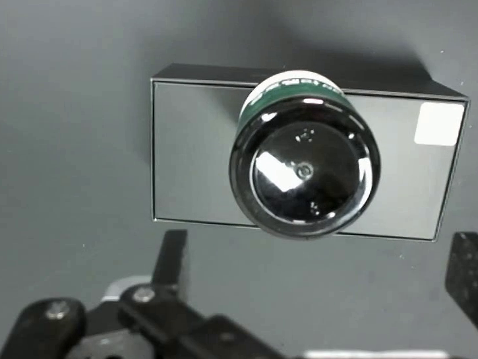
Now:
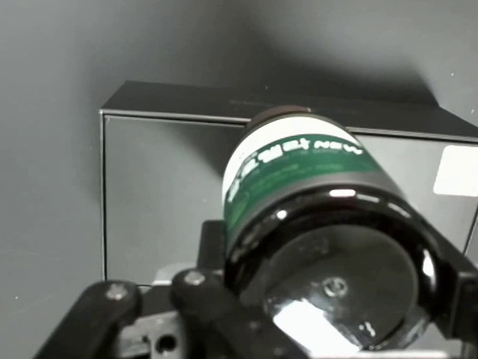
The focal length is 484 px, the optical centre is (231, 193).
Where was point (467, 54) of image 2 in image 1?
[454, 34]
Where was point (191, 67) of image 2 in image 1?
[224, 50]
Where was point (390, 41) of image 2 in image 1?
[387, 25]
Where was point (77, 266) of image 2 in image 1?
[132, 218]
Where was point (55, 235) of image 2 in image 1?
[115, 190]
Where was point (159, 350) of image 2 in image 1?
on the gripper
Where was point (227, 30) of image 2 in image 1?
[252, 19]
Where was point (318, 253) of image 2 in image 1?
[289, 145]
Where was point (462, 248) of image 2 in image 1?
[442, 191]
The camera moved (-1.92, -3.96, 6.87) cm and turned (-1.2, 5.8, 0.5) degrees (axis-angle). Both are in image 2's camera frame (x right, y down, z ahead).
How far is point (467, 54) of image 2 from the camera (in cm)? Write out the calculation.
Match in image 1: (454, 34)
Lens distortion: small
Corrected for the turn = (454, 34) rotated by (1.2, -5.8, -0.5) degrees = (397, 28)
Parallax in x = 397 - 467 = -70 px
Pixels from centre = 397 - 231 = 166 px
Depth = (focal length * move right - pixels from centre * move ahead) / parallax = (484 * (-1.92) - 166 * 6.87) / (-70) = (-929.28 - 1140.42) / (-70) = -2069.7 / (-70) = 29.6 cm
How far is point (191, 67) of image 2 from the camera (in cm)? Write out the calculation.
Match in image 1: (224, 50)
Lens distortion: small
Corrected for the turn = (224, 50) rotated by (1.2, -5.8, -0.5) degrees = (173, 38)
Parallax in y = 38 - 67 = -29 px
Pixels from centre = 38 - 193 = -155 px
Depth = (focal length * move down - pixels from centre * move ahead) / parallax = (484 * (-3.96) - (-155) * 6.87) / (-29) = (-1916.64 - (-1064.85)) / (-29) = -851.79 / (-29) = 29.4 cm
